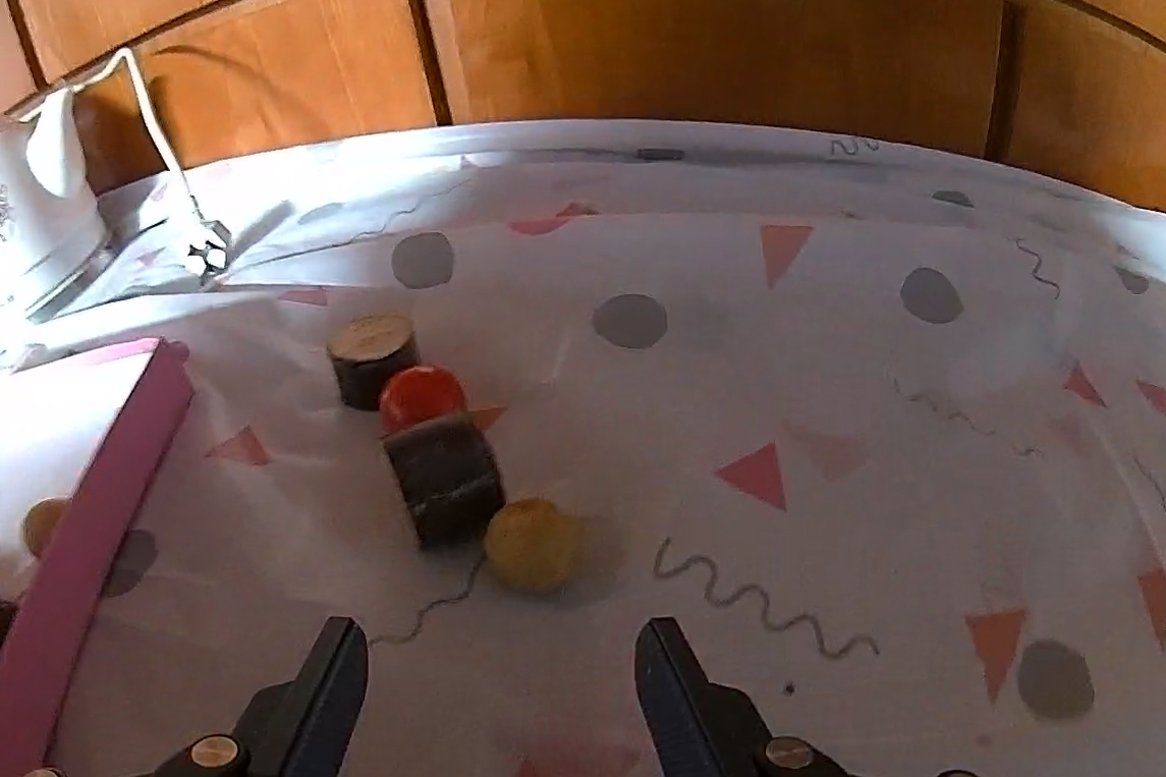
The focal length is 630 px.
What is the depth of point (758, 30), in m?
0.292
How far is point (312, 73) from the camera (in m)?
0.370
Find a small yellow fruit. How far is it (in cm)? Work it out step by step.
Pixel: (535, 545)
Endpoints: (483, 545), (584, 545)
Span in the image = 584 - 483 = 101 px
Real span ≈ 2.7 cm
Depth = focal length * real span / span in the image = 630 * 2.7 / 101 = 16.8 cm
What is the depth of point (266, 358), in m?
0.258
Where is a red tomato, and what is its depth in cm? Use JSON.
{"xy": [423, 394], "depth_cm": 20.6}
